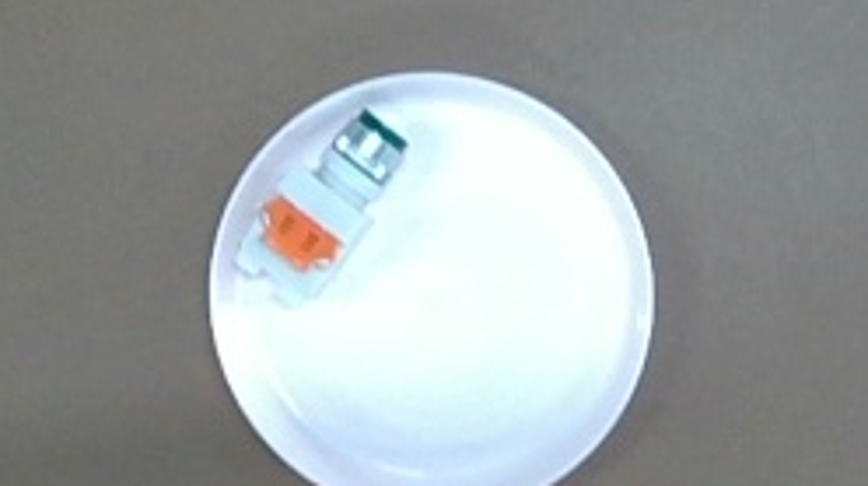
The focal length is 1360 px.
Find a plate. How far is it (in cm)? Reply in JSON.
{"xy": [491, 375], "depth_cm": 57.7}
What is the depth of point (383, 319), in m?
0.576
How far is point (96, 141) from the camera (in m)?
0.564
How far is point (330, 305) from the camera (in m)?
0.575
